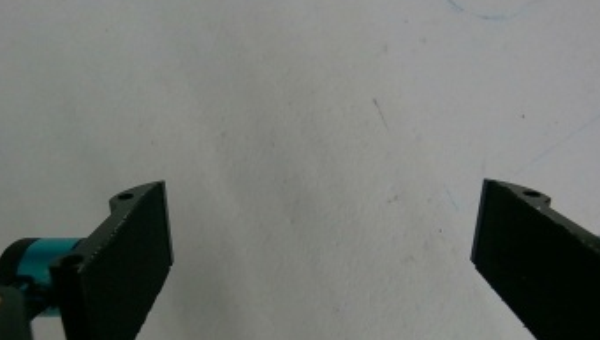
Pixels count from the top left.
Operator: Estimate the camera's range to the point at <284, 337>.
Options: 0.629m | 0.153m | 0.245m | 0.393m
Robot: 0.153m
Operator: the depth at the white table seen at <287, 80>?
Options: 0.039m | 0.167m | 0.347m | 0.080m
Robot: 0.167m
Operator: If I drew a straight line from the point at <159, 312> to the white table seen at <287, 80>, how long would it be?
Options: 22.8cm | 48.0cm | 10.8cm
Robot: 10.8cm
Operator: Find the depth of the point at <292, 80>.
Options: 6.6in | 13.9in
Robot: 6.6in
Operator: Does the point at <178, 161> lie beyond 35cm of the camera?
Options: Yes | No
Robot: No
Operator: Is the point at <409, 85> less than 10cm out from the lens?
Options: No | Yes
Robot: No
